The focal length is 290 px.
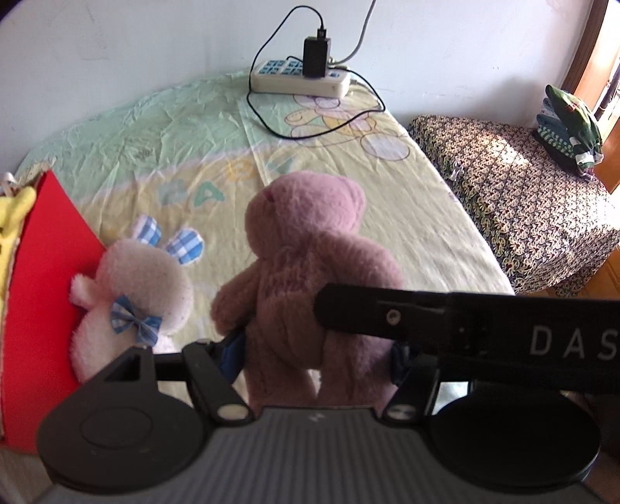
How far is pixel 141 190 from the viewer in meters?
0.292

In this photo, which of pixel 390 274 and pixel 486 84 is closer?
pixel 390 274

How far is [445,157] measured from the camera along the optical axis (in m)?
0.563

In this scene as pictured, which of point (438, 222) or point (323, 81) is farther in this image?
point (323, 81)

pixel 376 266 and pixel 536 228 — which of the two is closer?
pixel 376 266

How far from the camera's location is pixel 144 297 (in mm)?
161

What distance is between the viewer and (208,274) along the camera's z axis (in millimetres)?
241

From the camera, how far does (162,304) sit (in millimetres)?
172

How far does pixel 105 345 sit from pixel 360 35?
0.667 meters

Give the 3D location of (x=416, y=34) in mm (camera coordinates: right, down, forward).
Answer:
(225, -517, 493)

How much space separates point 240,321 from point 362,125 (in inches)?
13.64

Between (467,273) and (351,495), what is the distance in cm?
25.8

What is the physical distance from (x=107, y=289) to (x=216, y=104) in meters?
0.371

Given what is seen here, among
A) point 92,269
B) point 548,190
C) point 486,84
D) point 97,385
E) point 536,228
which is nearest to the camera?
point 97,385

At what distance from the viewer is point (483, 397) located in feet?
0.197

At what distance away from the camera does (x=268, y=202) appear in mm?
132

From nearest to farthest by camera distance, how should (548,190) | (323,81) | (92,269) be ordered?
(92,269) < (323,81) < (548,190)

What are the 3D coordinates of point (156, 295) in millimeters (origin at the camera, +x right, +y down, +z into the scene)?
(-107, 25, 166)

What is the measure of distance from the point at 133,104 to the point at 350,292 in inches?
23.09

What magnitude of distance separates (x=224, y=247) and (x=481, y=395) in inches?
9.46

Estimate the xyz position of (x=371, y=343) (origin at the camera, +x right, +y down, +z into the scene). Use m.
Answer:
(0.019, 0.032, 0.103)

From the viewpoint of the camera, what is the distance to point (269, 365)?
0.115m

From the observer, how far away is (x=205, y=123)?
0.371 m
